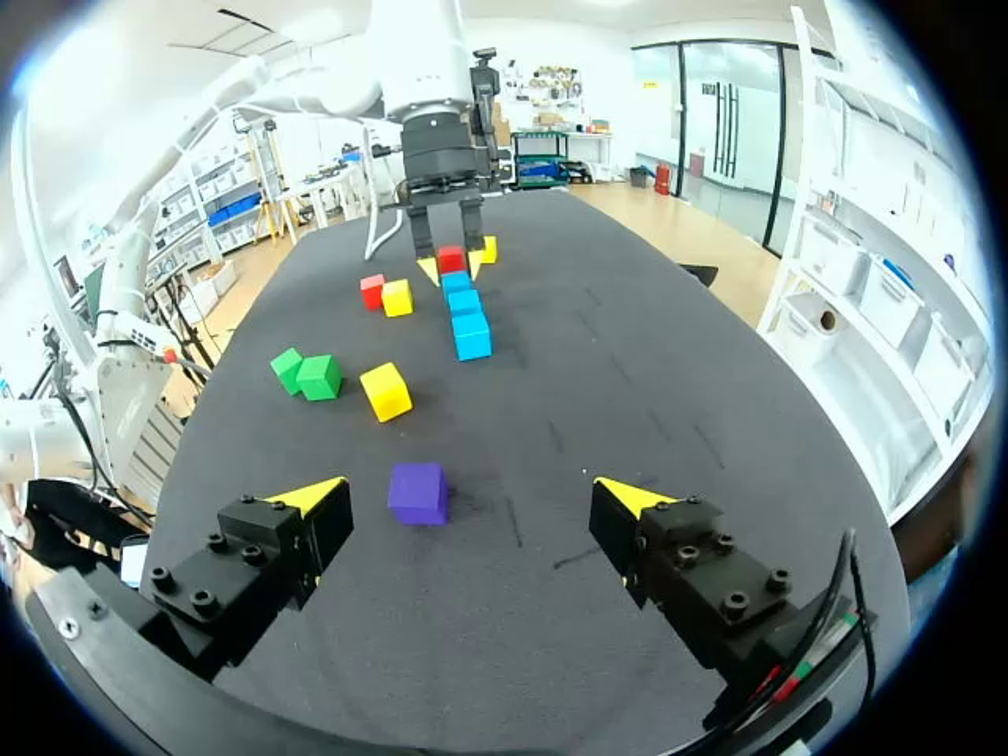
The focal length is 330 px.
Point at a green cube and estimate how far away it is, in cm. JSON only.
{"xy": [320, 377], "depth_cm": 26.4}
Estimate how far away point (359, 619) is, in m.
0.144
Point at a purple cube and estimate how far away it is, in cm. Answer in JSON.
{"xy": [418, 492], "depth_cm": 18.0}
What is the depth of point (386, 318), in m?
0.373
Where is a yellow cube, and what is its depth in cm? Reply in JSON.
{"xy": [383, 385], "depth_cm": 24.8}
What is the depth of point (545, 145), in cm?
378.4
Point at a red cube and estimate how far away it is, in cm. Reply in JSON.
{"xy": [372, 284], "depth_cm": 38.1}
